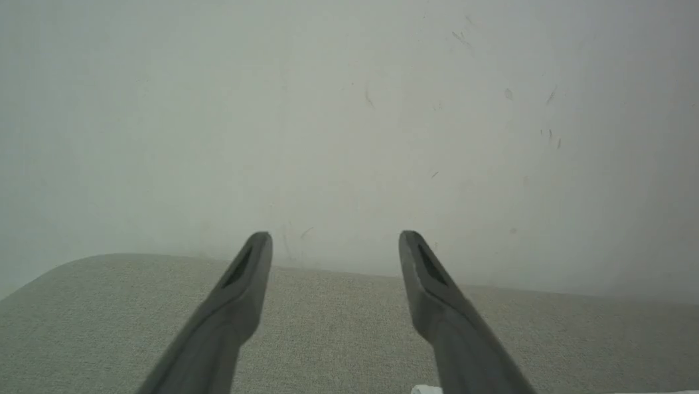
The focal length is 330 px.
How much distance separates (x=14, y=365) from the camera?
0.263m

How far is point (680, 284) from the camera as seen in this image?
1.926 ft

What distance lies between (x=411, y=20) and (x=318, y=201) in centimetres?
30.5

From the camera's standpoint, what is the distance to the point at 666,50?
1.481 feet

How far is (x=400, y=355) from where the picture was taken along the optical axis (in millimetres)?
305

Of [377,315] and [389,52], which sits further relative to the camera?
[389,52]

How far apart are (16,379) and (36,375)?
0.59 inches

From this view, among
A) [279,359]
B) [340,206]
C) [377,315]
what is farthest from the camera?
[340,206]

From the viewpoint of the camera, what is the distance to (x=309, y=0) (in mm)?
448

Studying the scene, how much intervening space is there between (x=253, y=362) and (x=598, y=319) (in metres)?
0.406

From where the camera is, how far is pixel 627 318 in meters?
0.412

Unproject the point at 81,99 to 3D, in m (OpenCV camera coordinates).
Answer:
(-0.422, -0.154, 0.502)

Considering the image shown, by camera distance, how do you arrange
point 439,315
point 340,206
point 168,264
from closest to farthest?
point 439,315 → point 168,264 → point 340,206

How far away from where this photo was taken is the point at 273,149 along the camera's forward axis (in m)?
0.522

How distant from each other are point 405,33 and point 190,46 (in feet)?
1.019

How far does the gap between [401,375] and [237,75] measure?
17.43 inches

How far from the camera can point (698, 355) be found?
34.8 centimetres

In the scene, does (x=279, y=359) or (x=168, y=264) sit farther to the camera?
(x=168, y=264)

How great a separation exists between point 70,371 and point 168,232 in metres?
0.345

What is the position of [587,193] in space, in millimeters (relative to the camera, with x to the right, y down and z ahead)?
(386, -6, 530)

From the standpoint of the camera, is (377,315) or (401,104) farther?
(401,104)

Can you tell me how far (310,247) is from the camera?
584 millimetres

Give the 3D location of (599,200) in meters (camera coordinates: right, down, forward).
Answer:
(0.409, 0.007, 0.534)
